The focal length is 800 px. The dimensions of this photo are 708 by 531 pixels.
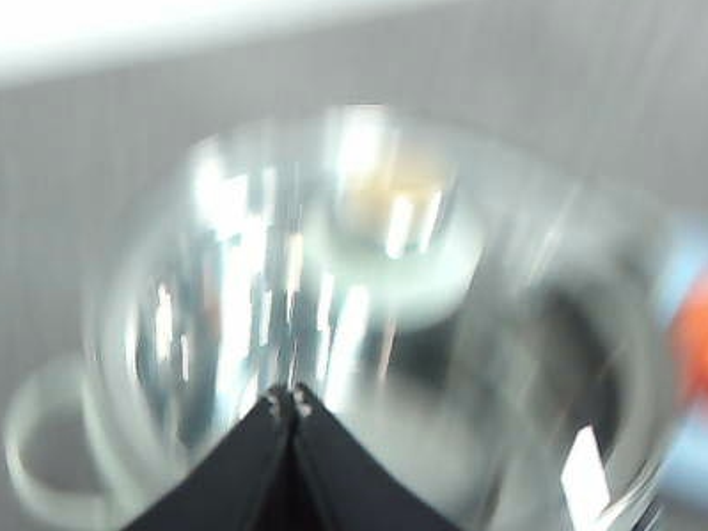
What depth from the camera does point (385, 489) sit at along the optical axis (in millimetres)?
95

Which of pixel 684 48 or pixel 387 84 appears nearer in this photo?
pixel 387 84

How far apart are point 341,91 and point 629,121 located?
0.895 ft

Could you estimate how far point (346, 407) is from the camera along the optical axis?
439 mm

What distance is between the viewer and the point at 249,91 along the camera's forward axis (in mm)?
791

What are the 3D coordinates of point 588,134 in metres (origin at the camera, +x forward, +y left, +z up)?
(0.761, -0.214, 0.121)

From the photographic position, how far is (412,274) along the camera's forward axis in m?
0.322

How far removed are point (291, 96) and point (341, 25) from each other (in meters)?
0.176

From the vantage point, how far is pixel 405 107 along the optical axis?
78.3 centimetres

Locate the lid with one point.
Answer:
(380, 334)

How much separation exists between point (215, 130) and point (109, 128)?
0.099 metres

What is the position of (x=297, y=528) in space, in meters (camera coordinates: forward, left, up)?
(0.111, 0.008, -0.036)

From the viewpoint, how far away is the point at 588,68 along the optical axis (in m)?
0.863

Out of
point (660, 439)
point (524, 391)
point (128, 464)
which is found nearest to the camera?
point (128, 464)

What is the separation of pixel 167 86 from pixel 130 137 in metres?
0.101

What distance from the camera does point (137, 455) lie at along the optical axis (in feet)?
0.952

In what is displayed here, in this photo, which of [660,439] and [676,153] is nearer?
[660,439]

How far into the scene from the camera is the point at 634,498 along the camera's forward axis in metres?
0.309
